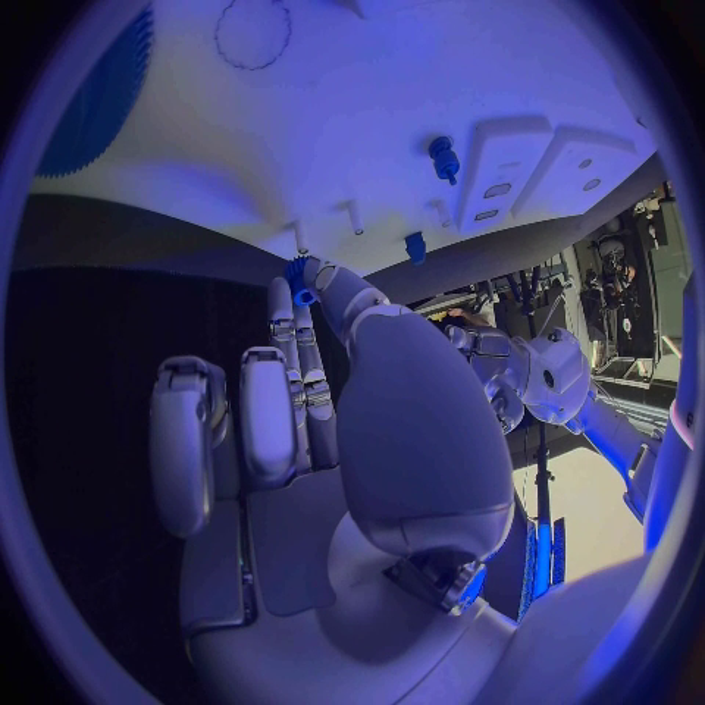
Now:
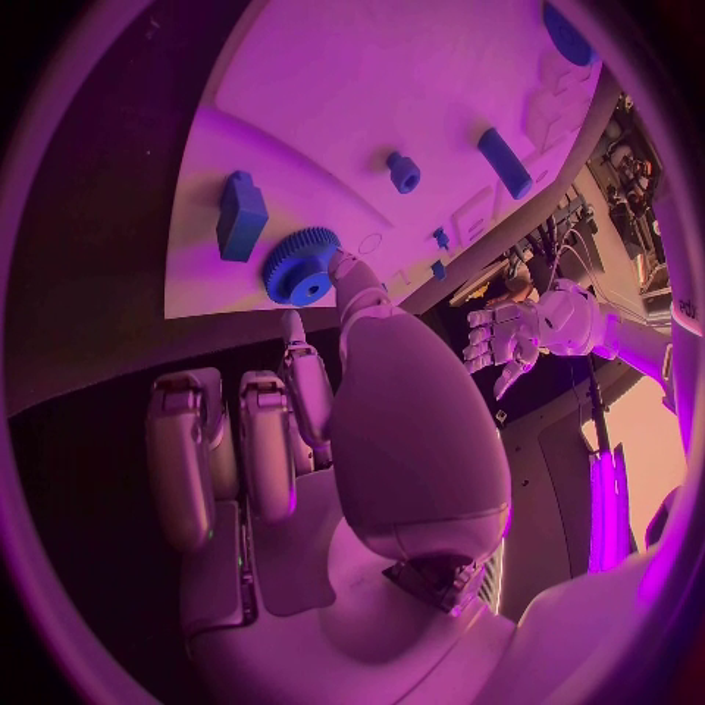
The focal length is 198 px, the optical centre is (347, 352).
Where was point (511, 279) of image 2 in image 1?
[475, 315]
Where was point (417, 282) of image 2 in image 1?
[378, 257]
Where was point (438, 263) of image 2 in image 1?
[417, 237]
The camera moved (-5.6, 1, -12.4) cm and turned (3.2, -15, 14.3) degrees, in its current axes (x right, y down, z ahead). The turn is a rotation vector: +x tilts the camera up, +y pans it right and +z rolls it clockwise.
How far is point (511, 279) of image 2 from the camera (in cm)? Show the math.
Match in image 1: (475, 315)
Lens distortion: too large to triangulate
Estimated depth ≈ 128.3 cm
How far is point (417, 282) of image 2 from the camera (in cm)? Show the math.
Match in image 1: (378, 257)
Lens distortion: too large to triangulate
Estimated depth ≈ 33.7 cm
